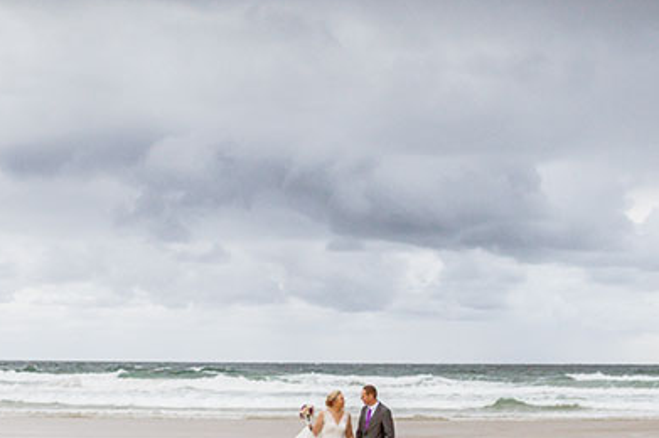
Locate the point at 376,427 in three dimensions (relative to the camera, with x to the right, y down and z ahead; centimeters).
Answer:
(59, 263, 1209)

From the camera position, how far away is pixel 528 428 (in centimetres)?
2914

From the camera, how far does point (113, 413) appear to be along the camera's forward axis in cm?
3449

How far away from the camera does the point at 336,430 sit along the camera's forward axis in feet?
39.9

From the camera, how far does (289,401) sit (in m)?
42.0

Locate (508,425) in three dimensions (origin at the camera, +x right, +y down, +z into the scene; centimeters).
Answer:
(567, 657, 3051)

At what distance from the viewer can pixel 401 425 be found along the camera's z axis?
29752 millimetres

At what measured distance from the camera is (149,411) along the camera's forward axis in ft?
117

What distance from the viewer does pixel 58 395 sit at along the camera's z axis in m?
46.6

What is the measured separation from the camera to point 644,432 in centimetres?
2817

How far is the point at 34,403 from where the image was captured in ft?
133

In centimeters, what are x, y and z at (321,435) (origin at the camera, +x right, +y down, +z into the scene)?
(-11, 276, 1221)

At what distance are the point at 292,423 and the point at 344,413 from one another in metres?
18.6

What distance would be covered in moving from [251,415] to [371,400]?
22.6 m
